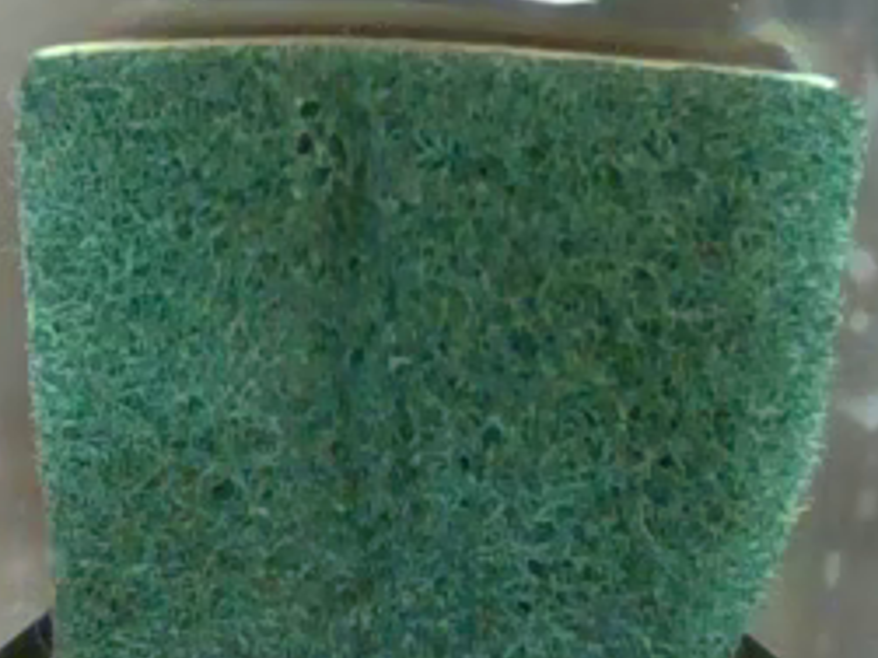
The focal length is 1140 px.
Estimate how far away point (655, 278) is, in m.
0.073
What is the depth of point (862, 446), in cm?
10.6
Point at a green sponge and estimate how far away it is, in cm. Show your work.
Location: (435, 278)
Opposite edges: (43, 463), (809, 463)
Span in pixels = 809 - 43 = 766 px
Physical span: about 5.2 cm
Depth = focal length * physical span / span in pixels = 1140 * 5.2 / 766 = 7.7 cm
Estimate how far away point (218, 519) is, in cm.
7.8
